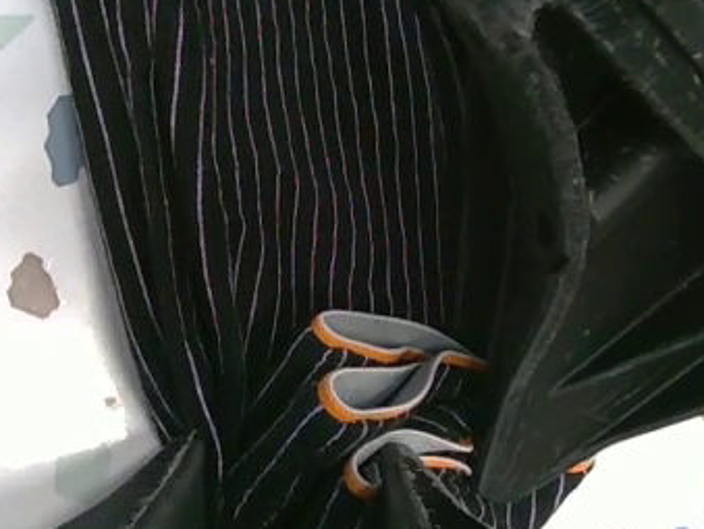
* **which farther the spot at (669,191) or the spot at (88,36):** spot at (88,36)
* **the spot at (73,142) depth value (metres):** 0.15
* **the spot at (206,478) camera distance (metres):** 0.14
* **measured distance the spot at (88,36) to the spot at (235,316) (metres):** 0.06
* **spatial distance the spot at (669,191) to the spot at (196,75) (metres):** 0.09
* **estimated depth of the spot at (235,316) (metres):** 0.15
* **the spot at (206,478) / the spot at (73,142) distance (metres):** 0.07
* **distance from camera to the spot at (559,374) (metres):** 0.15
